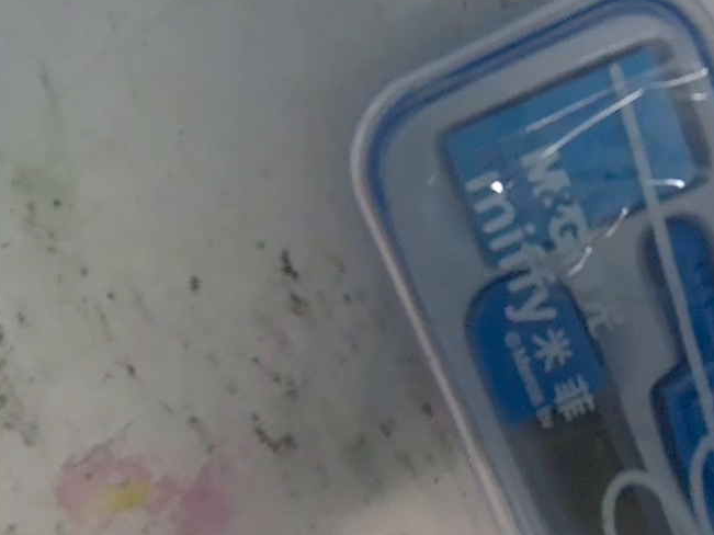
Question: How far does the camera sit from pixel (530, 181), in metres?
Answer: 0.090 metres

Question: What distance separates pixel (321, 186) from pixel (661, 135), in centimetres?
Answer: 5.2 centimetres

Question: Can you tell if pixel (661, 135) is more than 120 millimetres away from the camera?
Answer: no

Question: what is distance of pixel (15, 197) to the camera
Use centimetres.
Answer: 13.2 centimetres

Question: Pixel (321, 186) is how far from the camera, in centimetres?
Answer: 11.6 centimetres

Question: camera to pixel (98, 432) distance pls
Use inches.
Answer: 5.3 inches

